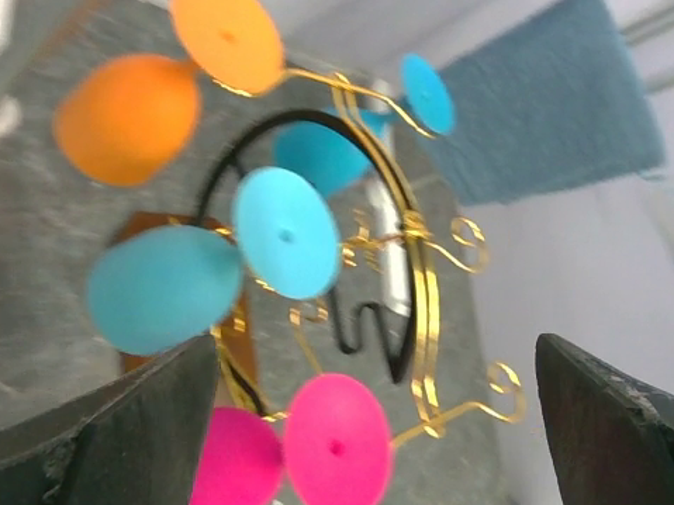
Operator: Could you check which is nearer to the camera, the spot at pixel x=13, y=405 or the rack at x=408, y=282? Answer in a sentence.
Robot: The rack at x=408, y=282 is the nearer one.
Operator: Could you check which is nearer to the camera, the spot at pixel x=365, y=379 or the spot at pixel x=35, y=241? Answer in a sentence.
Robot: The spot at pixel x=35, y=241 is the nearer one.
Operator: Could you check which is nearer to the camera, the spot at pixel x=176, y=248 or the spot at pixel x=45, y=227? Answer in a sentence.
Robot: The spot at pixel x=176, y=248 is the nearer one.
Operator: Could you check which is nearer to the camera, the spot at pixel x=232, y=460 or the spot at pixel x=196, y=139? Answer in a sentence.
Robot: The spot at pixel x=232, y=460 is the nearer one.
